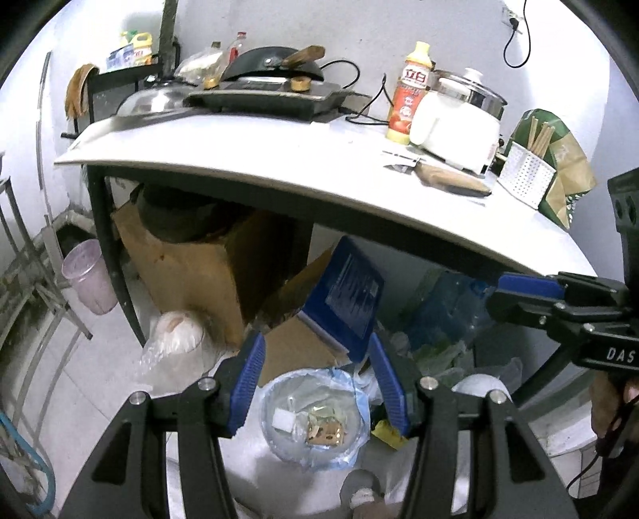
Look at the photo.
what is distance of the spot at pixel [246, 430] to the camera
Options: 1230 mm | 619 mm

619 mm

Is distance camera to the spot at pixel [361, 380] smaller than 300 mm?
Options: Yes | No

No

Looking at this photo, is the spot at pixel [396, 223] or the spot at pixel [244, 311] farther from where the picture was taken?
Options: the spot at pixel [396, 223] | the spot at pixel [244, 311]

the spot at pixel [244, 311]

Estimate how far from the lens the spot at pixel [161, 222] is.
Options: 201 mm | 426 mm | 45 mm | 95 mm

426 mm

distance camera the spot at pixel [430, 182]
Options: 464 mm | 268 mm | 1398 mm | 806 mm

268 mm

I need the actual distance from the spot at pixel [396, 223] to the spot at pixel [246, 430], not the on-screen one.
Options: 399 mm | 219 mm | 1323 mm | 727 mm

727 mm

